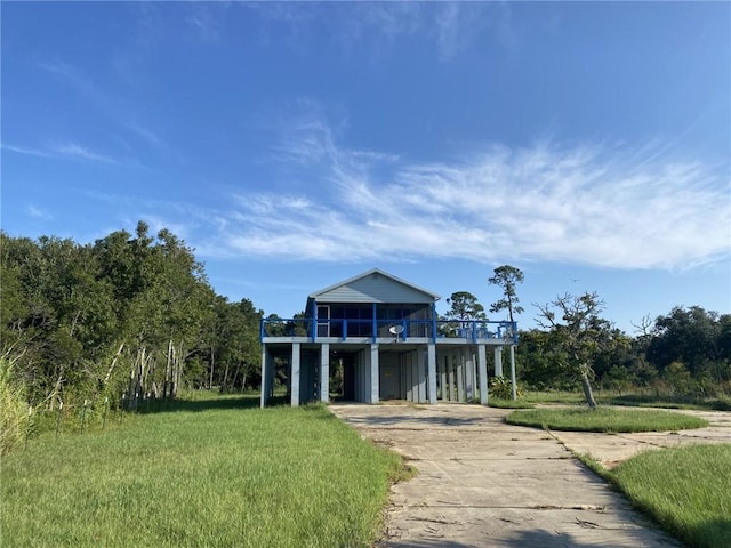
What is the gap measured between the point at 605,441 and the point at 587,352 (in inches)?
224

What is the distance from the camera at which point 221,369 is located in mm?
52719

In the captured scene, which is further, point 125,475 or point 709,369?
point 709,369

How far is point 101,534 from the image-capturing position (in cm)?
414

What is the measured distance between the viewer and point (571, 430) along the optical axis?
38.2ft

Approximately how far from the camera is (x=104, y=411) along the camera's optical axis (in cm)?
1435

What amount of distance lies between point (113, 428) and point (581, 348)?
42.6 ft

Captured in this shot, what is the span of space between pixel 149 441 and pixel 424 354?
14277 mm

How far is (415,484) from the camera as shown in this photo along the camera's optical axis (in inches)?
253

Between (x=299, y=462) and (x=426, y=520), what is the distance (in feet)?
8.46

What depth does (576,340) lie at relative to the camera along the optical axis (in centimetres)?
1543

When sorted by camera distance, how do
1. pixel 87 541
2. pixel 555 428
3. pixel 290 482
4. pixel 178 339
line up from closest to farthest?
pixel 87 541
pixel 290 482
pixel 555 428
pixel 178 339

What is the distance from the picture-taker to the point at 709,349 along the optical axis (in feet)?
124

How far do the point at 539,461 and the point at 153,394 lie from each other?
2878cm

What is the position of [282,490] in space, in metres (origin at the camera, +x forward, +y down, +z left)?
(5.39, 2.23, 0.85)

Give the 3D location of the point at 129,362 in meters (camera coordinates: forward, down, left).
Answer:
(19.91, 3.37, 8.98)

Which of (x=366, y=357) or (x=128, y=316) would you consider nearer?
(x=128, y=316)

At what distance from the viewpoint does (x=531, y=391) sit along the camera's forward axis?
120 feet

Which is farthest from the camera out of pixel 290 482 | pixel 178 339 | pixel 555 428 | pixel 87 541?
pixel 178 339

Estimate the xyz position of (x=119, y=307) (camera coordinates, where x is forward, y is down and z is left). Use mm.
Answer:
(16250, 1047, 7648)

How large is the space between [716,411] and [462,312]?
128 ft

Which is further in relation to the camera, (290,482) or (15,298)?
(15,298)

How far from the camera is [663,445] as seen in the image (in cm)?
912
